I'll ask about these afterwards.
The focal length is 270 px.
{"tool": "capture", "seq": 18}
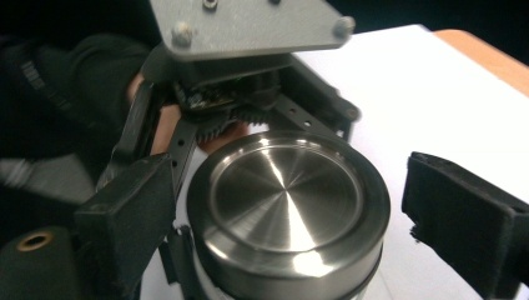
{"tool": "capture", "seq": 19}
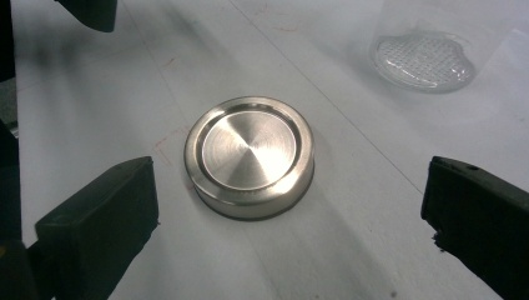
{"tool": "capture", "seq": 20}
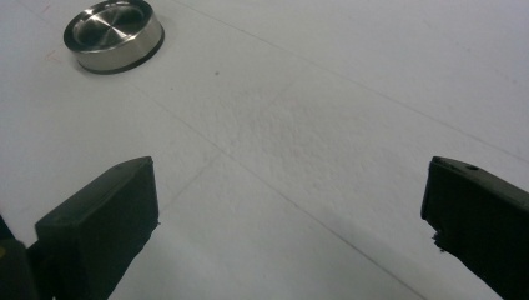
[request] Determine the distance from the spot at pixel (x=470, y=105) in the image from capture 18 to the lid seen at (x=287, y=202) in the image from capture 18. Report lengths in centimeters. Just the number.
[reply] 38.6
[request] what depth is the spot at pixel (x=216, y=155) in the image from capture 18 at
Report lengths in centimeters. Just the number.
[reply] 11.7
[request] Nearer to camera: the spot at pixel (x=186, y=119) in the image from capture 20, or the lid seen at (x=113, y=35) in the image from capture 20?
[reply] spot at pixel (x=186, y=119) in the image from capture 20
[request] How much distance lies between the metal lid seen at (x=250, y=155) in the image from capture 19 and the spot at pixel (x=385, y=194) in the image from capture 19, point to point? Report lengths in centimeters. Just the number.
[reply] 7.6
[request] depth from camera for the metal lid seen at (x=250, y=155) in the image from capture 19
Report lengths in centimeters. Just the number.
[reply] 14.6
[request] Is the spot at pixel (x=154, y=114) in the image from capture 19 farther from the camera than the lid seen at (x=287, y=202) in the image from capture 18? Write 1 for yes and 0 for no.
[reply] 1
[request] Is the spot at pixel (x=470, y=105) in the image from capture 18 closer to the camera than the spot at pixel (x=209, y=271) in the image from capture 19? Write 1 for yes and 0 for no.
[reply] 0
